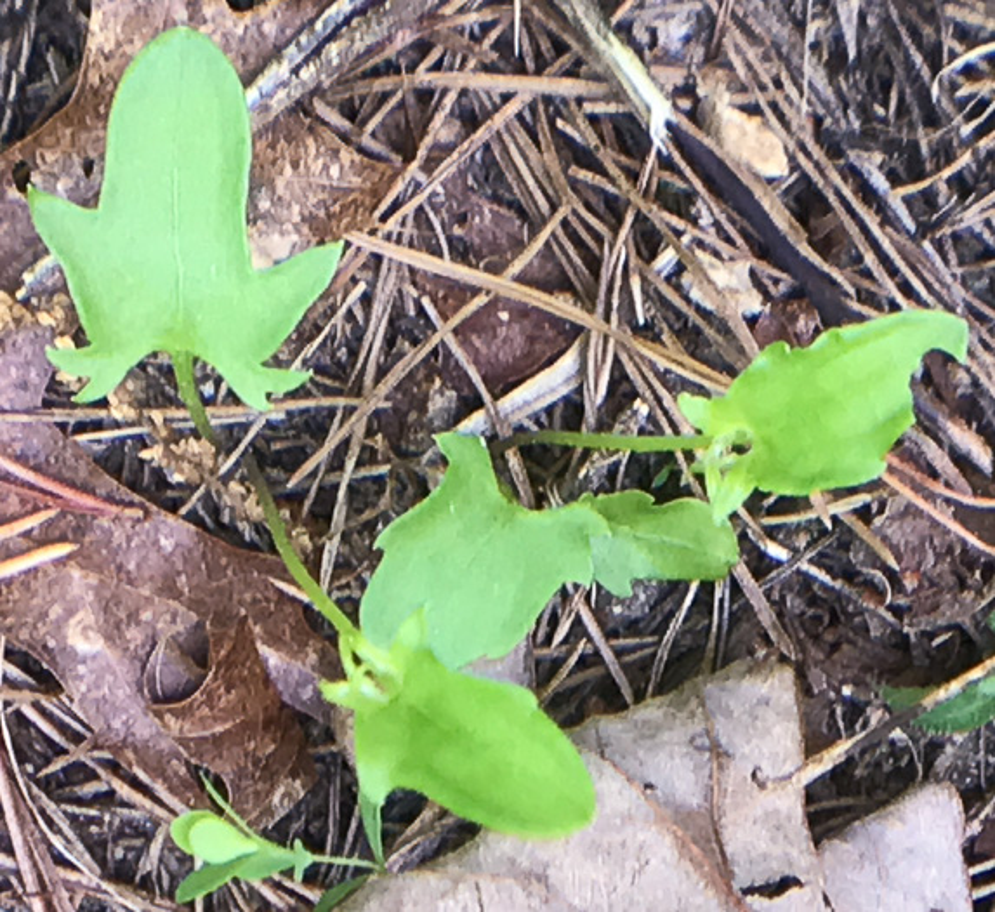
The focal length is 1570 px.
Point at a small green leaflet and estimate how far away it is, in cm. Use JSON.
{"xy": [177, 233], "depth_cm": 16.4}
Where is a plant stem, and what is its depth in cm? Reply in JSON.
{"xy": [266, 508], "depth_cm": 17.8}
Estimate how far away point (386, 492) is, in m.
0.187
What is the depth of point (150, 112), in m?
0.161
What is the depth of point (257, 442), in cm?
18.8
